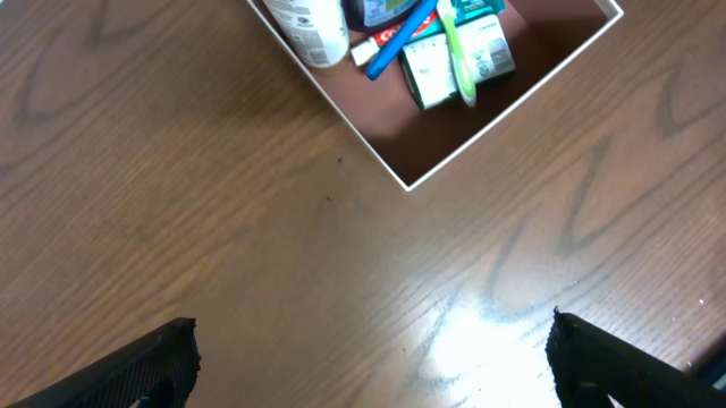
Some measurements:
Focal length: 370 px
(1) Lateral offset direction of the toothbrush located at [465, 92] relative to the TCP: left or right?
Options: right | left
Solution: right
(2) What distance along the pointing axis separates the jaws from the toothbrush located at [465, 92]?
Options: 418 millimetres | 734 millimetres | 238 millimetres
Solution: 238 millimetres
